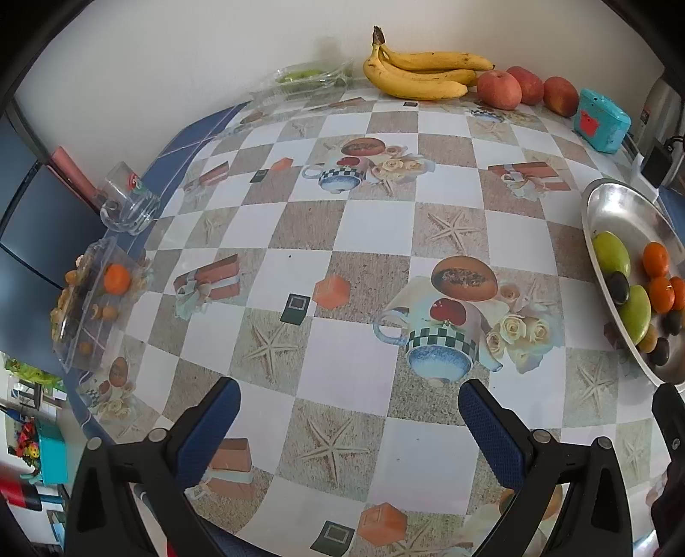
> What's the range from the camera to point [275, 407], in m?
About 0.177 m.
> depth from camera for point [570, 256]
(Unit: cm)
I'd say 17.0 cm.
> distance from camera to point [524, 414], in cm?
Point [524, 414] sits about 13.7 cm away.
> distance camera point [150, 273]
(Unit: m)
Point [150, 273] sits about 0.276 m away.
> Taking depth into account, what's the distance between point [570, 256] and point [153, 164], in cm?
Straight line: 81.6 cm.
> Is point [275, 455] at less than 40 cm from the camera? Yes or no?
yes
